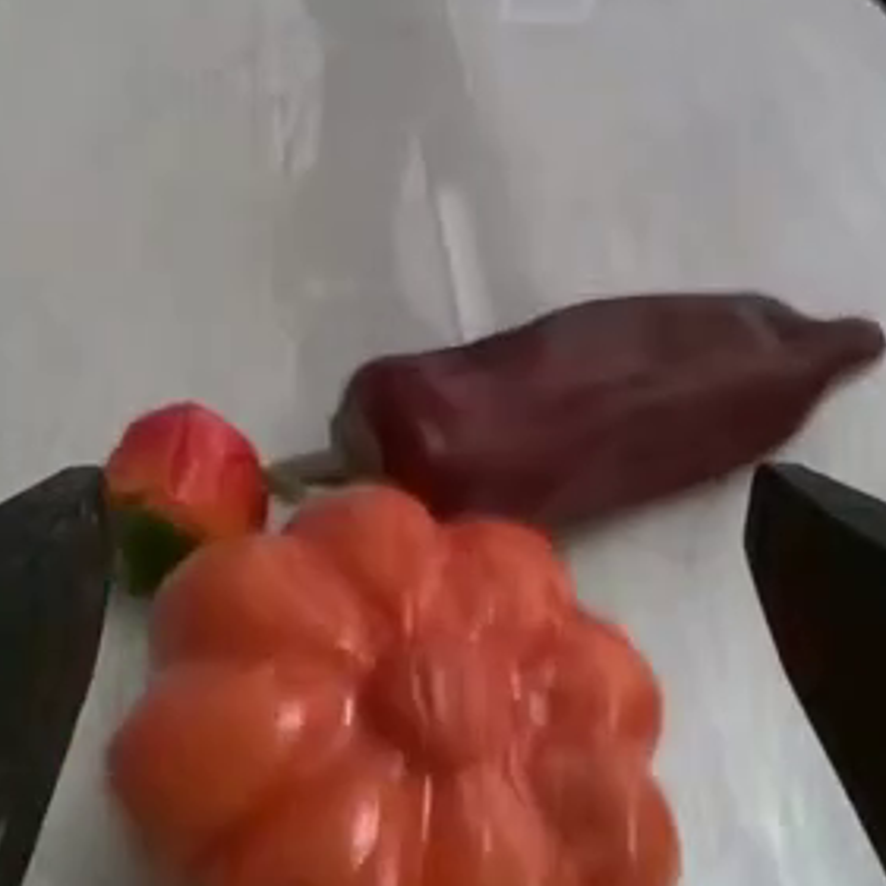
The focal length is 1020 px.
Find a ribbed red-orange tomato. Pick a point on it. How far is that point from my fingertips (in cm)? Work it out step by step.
Where the fingertips would meet: at (433, 516), depth ≈ 10.9 cm
Ribbed red-orange tomato: at (392, 733), depth ≈ 12.9 cm
Ahead = object depth - fingertip depth = 12.9 - 10.9 = 2.0 cm
Right of the fingertips ≈ -0.3 cm
Down from the fingertips ≈ 3.1 cm
Distance = sqrt(ahead^2 + right^2 + down^2) = sqrt(2.0^2 + (-0.3)^2 + 3.1^2) = 3.7 cm
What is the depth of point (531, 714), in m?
0.135
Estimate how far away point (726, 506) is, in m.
0.227
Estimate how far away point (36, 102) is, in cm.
29.1
